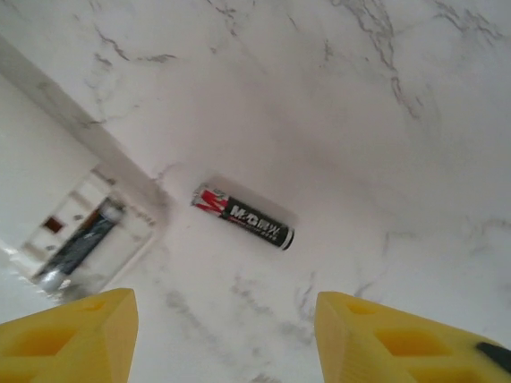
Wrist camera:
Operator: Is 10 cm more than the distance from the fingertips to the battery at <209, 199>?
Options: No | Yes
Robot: Yes
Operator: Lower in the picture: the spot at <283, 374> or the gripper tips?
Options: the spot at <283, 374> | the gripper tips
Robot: the spot at <283, 374>
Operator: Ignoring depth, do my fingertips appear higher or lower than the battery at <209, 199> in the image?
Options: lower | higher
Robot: lower
